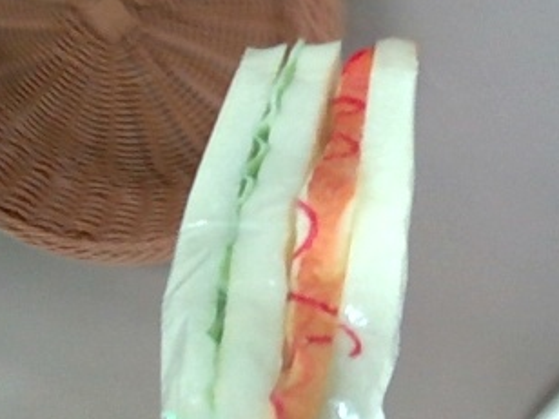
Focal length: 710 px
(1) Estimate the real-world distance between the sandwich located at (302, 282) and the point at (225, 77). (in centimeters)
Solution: roughly 31.9 centimeters
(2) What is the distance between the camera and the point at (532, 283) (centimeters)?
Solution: roughly 44.1 centimeters
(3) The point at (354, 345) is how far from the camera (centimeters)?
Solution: roughly 12.9 centimeters
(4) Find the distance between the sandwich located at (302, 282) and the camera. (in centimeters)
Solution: roughly 13.2 centimeters
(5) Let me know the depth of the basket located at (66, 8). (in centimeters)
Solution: roughly 44.4 centimeters
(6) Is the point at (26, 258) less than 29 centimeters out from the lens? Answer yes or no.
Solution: no
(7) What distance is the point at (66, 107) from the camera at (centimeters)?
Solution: roughly 46.1 centimeters
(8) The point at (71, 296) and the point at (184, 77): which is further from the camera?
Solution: the point at (71, 296)
